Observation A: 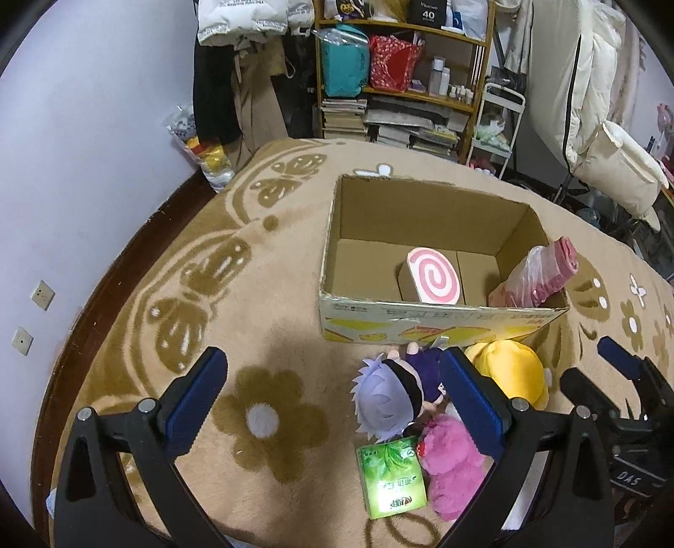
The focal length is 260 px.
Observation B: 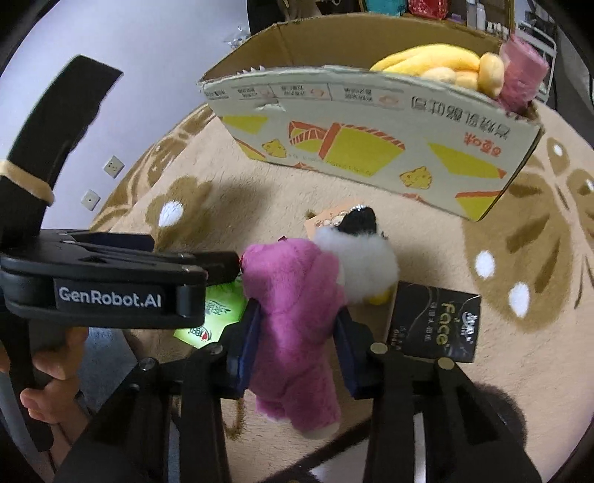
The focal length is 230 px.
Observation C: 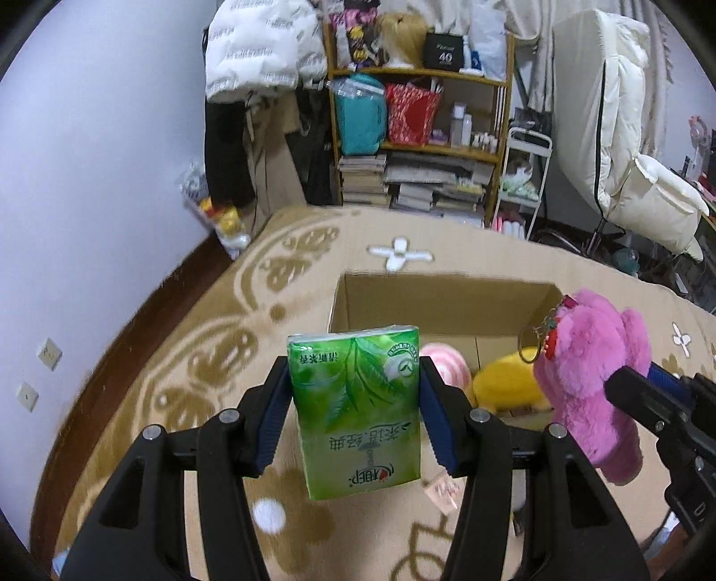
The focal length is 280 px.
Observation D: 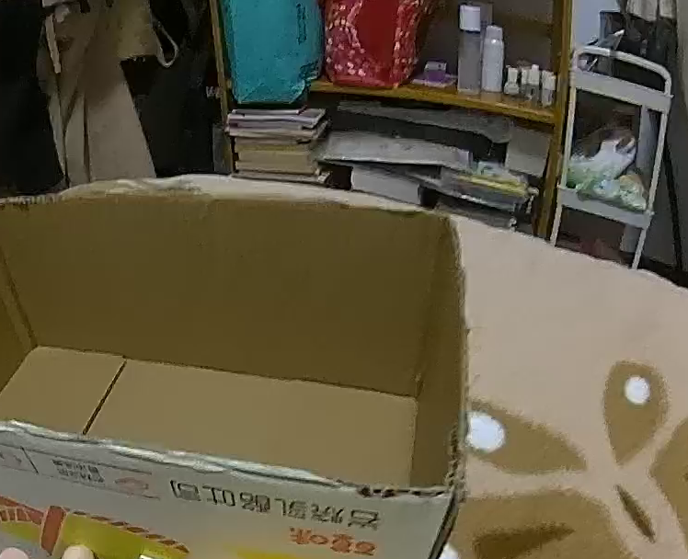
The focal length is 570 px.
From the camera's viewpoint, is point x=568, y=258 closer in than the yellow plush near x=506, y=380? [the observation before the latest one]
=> No
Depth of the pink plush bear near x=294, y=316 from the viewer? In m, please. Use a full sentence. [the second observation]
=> The pink plush bear near x=294, y=316 sits 0.102m from the camera.
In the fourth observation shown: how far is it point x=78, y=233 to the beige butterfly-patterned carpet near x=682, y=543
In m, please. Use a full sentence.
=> The direct distance between point x=78, y=233 and the beige butterfly-patterned carpet near x=682, y=543 works out to 0.346m.
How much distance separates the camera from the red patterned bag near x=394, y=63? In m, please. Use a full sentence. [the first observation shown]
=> The distance from the camera to the red patterned bag near x=394, y=63 comes out to 0.754m.
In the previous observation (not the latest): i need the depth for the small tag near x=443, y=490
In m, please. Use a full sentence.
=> The depth of the small tag near x=443, y=490 is 0.216m.
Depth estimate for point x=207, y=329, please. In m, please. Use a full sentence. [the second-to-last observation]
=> Looking through the camera, point x=207, y=329 is about 0.377m away.
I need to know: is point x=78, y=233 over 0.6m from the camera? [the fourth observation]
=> No
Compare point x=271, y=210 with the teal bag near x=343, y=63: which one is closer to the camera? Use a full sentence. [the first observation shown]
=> Of point x=271, y=210 and the teal bag near x=343, y=63, the camera is closer to point x=271, y=210.
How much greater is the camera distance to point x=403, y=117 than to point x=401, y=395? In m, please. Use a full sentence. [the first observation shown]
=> Point x=403, y=117 is more remote from the camera than point x=401, y=395 by 0.774m.
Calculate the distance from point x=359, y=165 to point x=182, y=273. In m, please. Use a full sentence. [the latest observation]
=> In the real scene, point x=359, y=165 and point x=182, y=273 are separated by 0.941m, point to point.
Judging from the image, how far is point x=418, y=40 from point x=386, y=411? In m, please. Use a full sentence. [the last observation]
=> Point x=418, y=40 and point x=386, y=411 are 0.965m apart.
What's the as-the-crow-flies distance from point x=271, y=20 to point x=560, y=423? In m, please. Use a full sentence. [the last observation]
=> The distance of point x=271, y=20 from point x=560, y=423 is about 0.934m.
